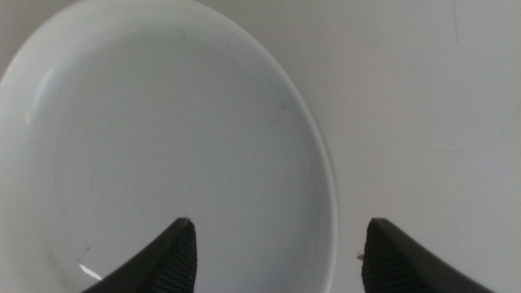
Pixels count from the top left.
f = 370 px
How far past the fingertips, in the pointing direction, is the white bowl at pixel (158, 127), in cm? 7.2 centimetres
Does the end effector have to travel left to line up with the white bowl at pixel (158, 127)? yep
